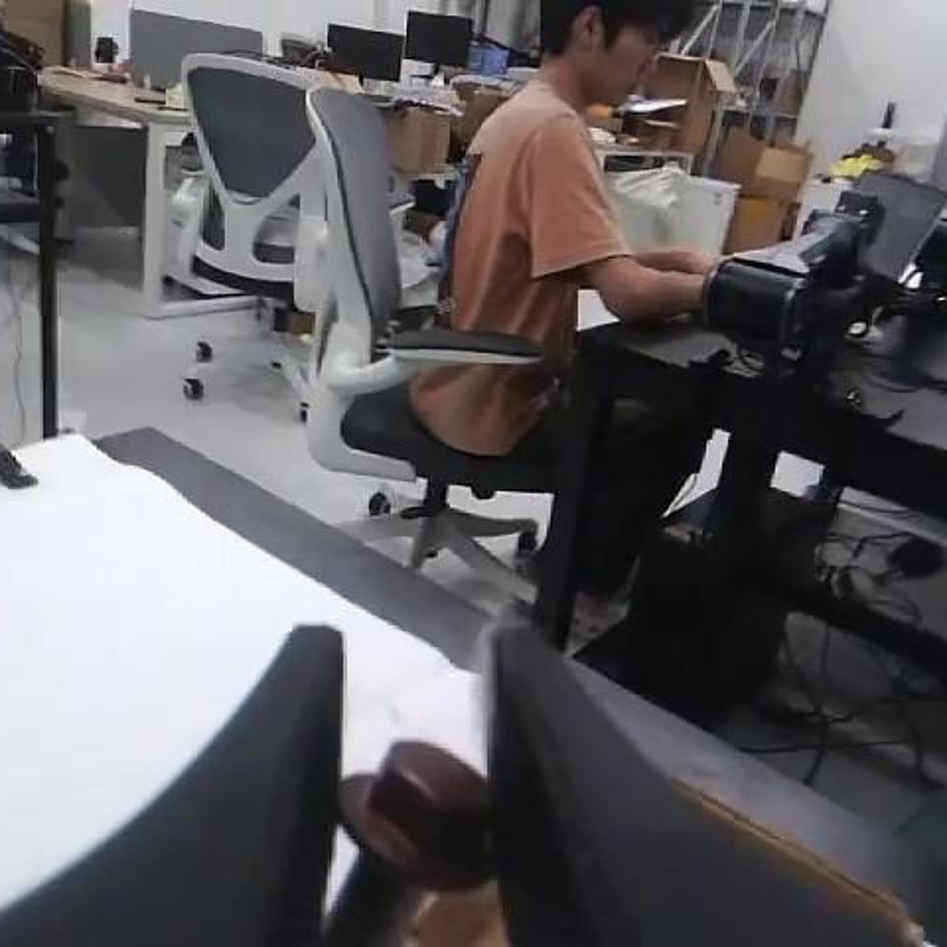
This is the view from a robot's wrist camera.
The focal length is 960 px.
longest side of the brown cardboard box at (762, 168) (m): 0.49
distance from camera to the brown cardboard box at (762, 168) (m): 5.51
